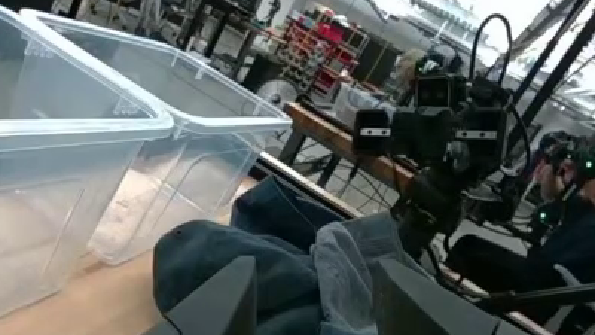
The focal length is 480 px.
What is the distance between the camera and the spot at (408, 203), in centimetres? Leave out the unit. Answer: 75.3
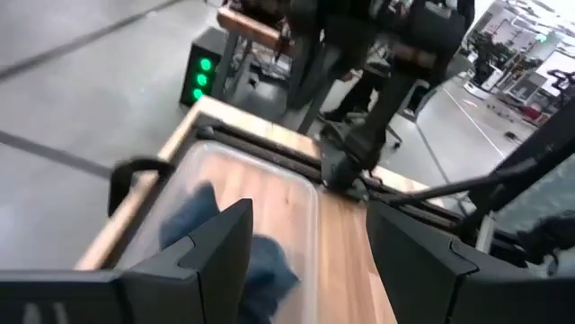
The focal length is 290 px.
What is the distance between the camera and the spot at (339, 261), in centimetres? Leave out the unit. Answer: 55.3
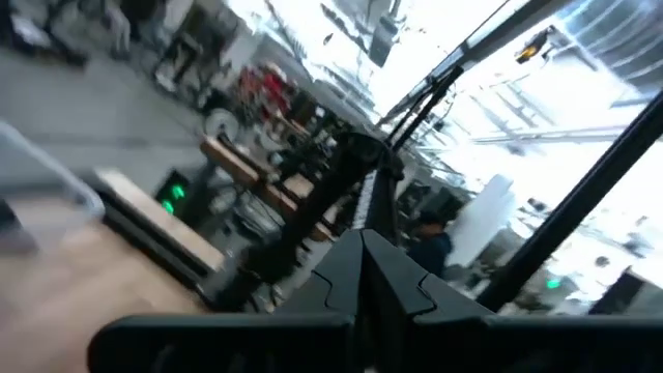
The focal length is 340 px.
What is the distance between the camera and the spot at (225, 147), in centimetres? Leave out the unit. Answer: 174.3
